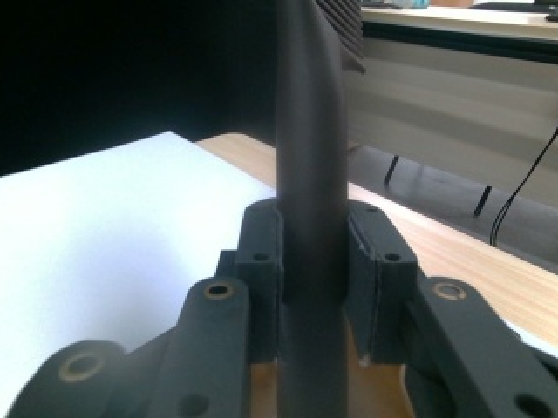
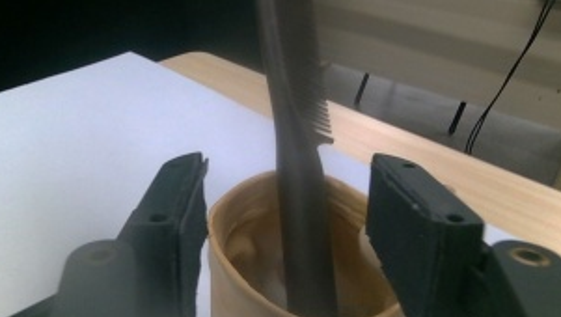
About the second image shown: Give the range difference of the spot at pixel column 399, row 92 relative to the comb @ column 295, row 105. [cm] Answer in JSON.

{"value_cm": 188.4}

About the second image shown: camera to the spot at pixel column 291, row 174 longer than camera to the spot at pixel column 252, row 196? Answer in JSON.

{"value": false}

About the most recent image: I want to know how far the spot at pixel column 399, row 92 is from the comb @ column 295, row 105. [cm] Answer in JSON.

{"value_cm": 199.3}

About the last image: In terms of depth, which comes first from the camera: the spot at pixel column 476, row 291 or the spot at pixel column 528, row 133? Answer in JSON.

{"value": "spot at pixel column 476, row 291"}

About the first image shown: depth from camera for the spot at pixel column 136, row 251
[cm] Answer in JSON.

{"value_cm": 27.3}

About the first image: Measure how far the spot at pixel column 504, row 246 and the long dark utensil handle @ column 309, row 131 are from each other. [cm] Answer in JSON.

{"value_cm": 156.0}

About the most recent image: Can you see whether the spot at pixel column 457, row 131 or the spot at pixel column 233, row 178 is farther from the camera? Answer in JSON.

{"value": "spot at pixel column 457, row 131"}

